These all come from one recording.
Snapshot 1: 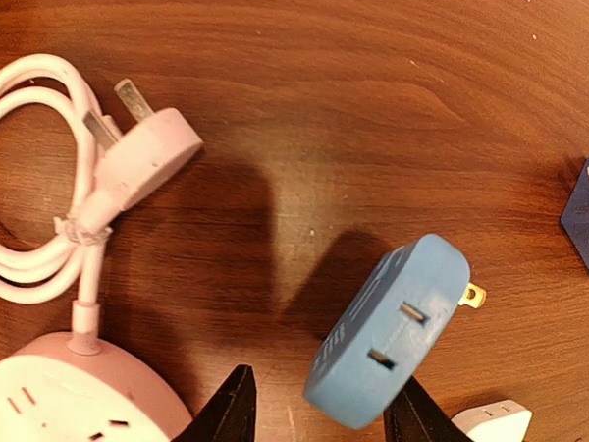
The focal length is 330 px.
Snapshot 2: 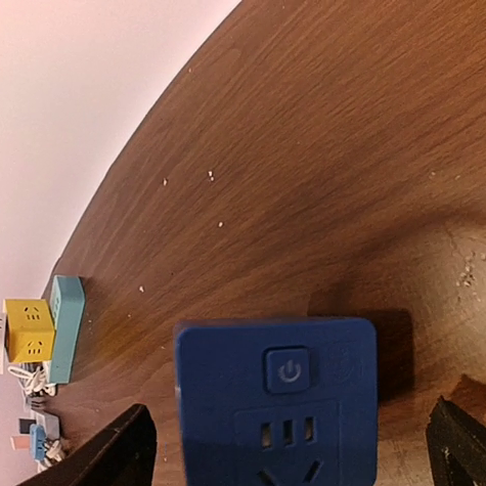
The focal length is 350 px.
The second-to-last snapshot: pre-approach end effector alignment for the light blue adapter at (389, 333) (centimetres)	right: 1.7; up: 2.7
